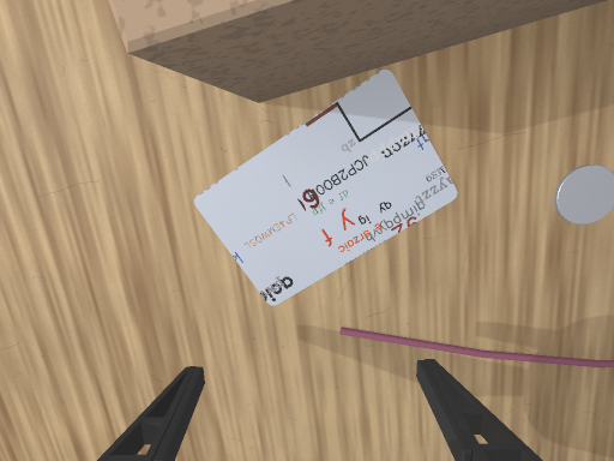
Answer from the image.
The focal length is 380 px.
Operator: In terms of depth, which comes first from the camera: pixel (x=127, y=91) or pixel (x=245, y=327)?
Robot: pixel (x=127, y=91)
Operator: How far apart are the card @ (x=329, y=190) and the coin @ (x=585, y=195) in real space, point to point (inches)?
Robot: 3.7 in
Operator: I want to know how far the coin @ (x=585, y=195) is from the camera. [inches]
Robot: 5.4 in
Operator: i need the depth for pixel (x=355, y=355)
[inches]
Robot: 6.3 in
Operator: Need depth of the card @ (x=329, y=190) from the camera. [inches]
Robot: 5.6 in
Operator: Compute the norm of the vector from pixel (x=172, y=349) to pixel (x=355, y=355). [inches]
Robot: 3.1 in
